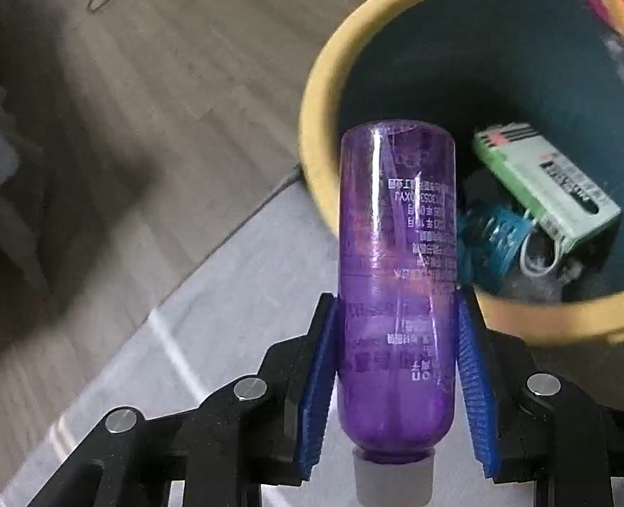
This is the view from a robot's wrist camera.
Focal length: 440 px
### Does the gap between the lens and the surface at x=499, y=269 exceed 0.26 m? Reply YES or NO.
YES

